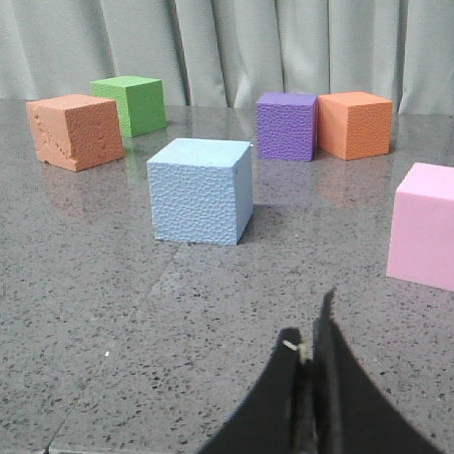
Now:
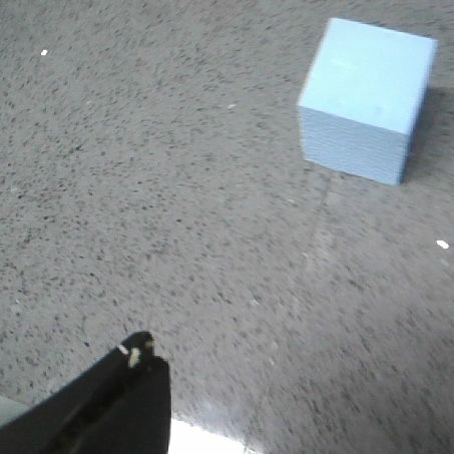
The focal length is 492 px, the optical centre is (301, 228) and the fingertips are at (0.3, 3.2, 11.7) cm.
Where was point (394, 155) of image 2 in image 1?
[229, 202]
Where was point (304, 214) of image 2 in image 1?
[152, 265]
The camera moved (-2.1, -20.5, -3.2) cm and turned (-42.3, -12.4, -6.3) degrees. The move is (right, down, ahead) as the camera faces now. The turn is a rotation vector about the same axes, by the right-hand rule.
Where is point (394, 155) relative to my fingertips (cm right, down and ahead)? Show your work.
Same point in image 1: (229, 202)
Lens distortion: small
With the camera's turn undone = (229, 202) rotated by (42.3, 12.4, 6.3) degrees = (366, -273)
Shift in y = -273 - 155 = -428 px
Pixels from centre = -273 - 228 = -501 px
Depth = (focal length · move down - pixels from centre · move ahead) / shift = (492 · (-20.5) - (-501) · (-3.2)) / (-428) = (-10086 - 1603.2) / (-428) = -11689.2 / (-428) = 27.3 cm
Right of the camera = (x - centre x) · depth / focal length = (394 - 301) · 27.3 / 492 = 5.2 cm
Down from the camera = (y - centre y) · depth / focal length = (155 - 228) · 27.3 / 492 = -4.1 cm
Offset = (right, down, depth) - fingertips = (5.2, -4.1, 27.3) - (0.3, 3.2, 11.7) = (4.9, -7.3, 15.6) cm
Between the fingers? no
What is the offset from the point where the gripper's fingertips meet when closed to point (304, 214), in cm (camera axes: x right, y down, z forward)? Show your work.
Same point in image 1: (152, 265)
Lens distortion: small
With the camera's turn undone = (152, 265) rotated by (42.3, 12.4, 6.3) degrees = (264, -165)
Shift in y = -165 - 214 = -379 px
Pixels from centre = -165 - 228 = -393 px
Depth = (focal length · move down - pixels from centre · move ahead) / shift = (492 · (-20.5) - (-393) · (-3.2)) / (-379) = (-10086 - 1257.6) / (-379) = -11343.6 / (-379) = 29.9 cm
Right of the camera = (x - centre x) · depth / focal length = (304 - 301) · 29.9 / 492 = 0.2 cm
Down from the camera = (y - centre y) · depth / focal length = (214 - 228) · 29.9 / 492 = -0.9 cm
Offset = (right, down, depth) - fingertips = (0.2, -0.9, 29.9) - (0.3, 3.2, 11.7) = (-0.1, -4.1, 18.2) cm
Between the fingers? no
